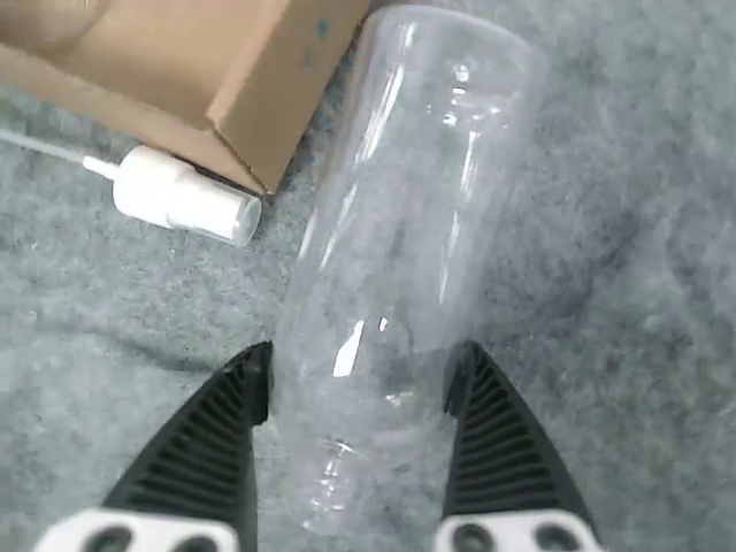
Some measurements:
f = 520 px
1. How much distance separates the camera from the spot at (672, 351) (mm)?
158 mm
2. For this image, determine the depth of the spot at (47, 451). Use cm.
18.2 cm
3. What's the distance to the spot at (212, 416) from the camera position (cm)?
10.3 cm
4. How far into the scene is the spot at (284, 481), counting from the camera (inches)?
6.6 in
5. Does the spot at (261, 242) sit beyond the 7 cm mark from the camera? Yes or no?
yes
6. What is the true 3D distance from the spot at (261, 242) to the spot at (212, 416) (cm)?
8.4 cm
